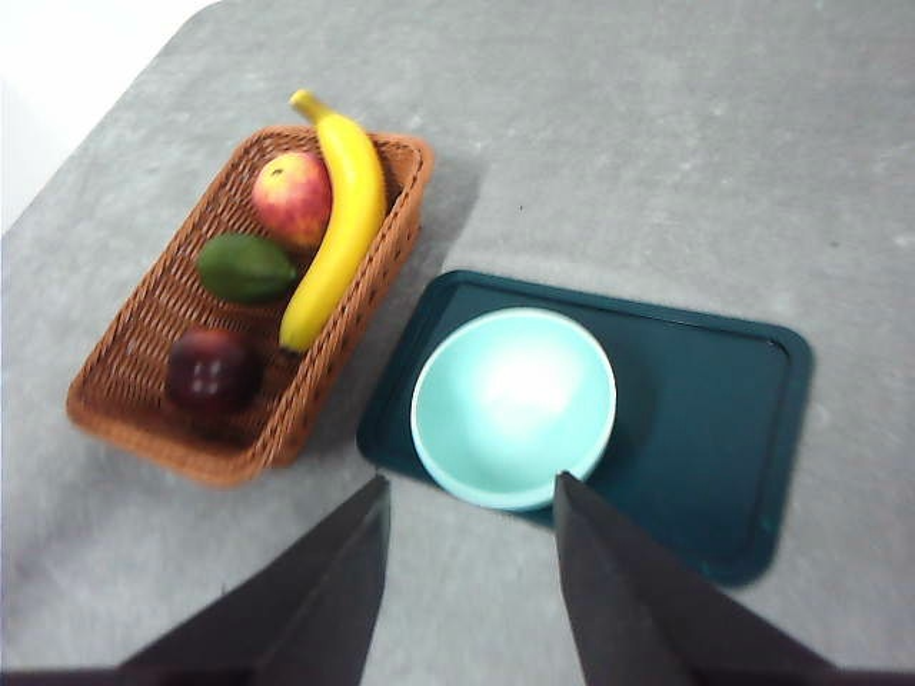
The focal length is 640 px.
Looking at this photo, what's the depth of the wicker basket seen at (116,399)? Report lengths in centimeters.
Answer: roughly 48.2 cm
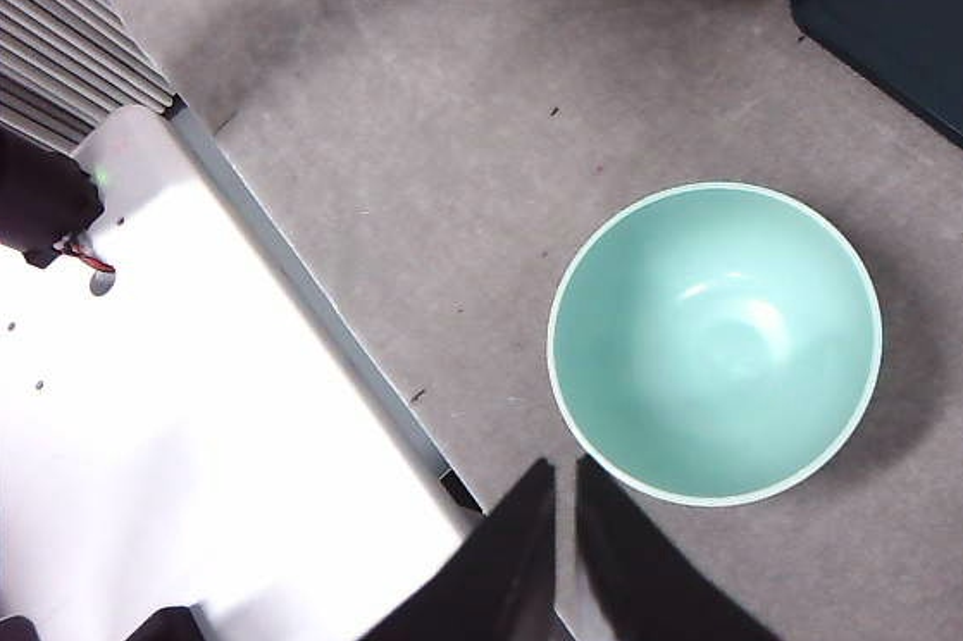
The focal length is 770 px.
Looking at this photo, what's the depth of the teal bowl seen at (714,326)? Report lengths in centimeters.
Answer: roughly 32.9 cm
